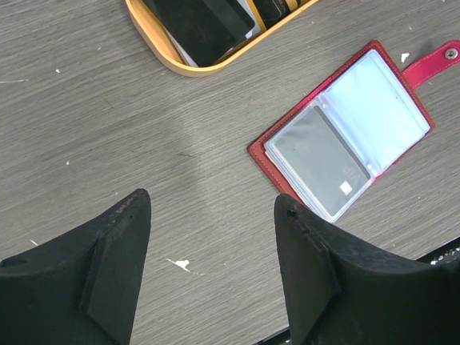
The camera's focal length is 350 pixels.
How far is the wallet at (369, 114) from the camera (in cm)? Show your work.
Actual span ≈ 10.0 cm
Edge pixels: (332, 75), (405, 152)
Apparent span = √((405 − 332)² + (152 − 75)²) = 106 px
Depth = focal length × actual span ÷ apparent span = 350 × 10.0 ÷ 106 = 33.0 cm
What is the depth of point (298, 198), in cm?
30.6
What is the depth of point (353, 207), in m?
0.325
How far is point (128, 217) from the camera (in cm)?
11.1
